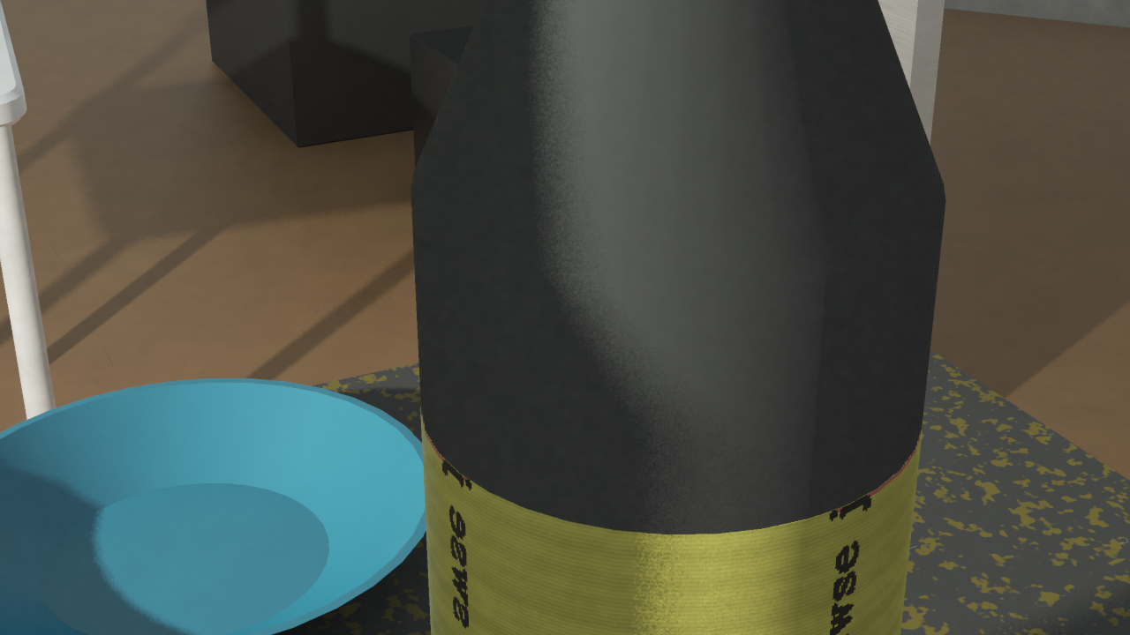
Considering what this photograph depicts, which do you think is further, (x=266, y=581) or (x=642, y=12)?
(x=266, y=581)

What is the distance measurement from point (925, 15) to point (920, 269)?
1333 mm

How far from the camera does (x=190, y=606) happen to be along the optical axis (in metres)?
0.447

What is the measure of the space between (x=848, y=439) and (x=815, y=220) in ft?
0.107

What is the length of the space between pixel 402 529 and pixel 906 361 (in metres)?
0.255

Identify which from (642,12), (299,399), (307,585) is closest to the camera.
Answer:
(642,12)

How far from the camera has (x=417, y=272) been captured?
23.1cm

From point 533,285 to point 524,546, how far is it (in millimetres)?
40

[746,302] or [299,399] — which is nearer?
[746,302]

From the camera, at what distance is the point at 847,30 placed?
0.677ft

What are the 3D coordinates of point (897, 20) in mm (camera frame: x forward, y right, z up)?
(1513, 310, 277)

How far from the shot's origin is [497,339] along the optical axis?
0.213m

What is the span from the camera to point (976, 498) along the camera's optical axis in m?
0.503

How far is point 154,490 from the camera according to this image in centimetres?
50.1

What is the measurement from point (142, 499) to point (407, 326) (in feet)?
5.136

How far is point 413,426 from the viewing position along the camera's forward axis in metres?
0.545

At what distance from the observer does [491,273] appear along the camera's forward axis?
0.209 metres

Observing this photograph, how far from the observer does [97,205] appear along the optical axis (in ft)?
7.990

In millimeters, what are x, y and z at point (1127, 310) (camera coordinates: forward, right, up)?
(2098, 727, 10)

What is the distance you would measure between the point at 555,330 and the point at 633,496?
0.025 meters

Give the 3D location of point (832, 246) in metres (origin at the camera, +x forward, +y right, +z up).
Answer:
(0.203, 0.033, 0.009)

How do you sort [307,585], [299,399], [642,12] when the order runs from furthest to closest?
[299,399]
[307,585]
[642,12]

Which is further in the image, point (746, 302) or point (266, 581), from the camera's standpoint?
point (266, 581)
